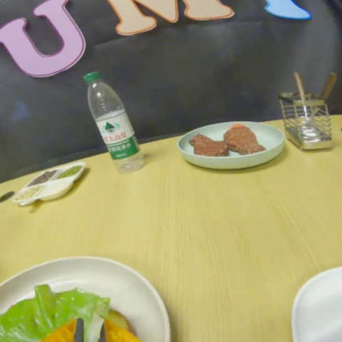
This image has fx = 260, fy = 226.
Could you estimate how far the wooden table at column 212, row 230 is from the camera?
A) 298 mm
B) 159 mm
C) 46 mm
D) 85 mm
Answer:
A) 298 mm
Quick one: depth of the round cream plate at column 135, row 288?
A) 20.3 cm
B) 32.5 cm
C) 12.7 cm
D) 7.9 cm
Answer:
A) 20.3 cm
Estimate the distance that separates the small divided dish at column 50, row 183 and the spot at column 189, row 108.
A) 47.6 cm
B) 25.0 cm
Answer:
A) 47.6 cm
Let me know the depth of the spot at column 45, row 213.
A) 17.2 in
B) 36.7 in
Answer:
A) 17.2 in
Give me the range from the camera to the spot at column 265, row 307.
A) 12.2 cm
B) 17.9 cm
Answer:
B) 17.9 cm
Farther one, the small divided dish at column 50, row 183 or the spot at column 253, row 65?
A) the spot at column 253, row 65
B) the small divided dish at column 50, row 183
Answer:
A) the spot at column 253, row 65
